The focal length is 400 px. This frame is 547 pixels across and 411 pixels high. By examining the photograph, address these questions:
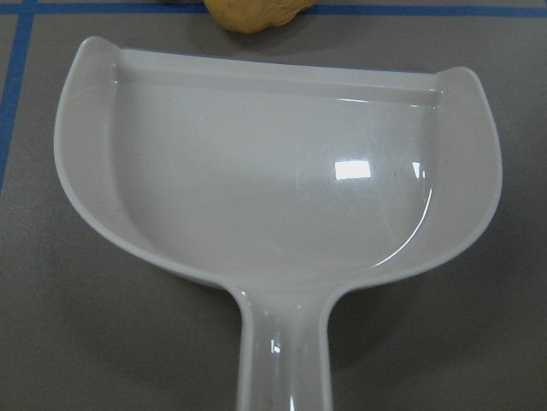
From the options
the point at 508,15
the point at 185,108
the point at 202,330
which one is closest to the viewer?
the point at 202,330

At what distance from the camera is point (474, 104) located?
0.793 ft

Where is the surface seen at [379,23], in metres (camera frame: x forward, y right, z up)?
(0.291, 0.078, 0.135)

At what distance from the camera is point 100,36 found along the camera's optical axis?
26.8cm

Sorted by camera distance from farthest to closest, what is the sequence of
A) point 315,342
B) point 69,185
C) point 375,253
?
point 375,253 → point 69,185 → point 315,342

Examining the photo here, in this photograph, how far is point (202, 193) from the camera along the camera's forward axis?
0.229m

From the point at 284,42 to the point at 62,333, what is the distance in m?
0.225

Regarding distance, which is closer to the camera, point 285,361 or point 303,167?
point 285,361

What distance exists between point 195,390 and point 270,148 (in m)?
0.139

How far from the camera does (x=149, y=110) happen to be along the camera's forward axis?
0.247 metres

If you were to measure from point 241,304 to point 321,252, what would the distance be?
0.087 meters

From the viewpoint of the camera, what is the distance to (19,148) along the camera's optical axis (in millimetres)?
232

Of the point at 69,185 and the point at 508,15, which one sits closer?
the point at 69,185

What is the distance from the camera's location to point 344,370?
0.655ft

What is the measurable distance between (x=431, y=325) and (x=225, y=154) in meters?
0.150

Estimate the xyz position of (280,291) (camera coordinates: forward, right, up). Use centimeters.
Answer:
(20.4, 0.4, -4.3)

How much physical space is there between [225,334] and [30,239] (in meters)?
0.117

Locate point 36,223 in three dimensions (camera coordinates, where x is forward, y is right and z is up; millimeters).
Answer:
(216, -130, -8)

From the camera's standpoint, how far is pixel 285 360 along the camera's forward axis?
14.7 centimetres

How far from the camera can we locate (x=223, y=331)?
7.96 inches

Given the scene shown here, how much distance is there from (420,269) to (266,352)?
67 millimetres

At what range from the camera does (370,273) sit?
21.4cm
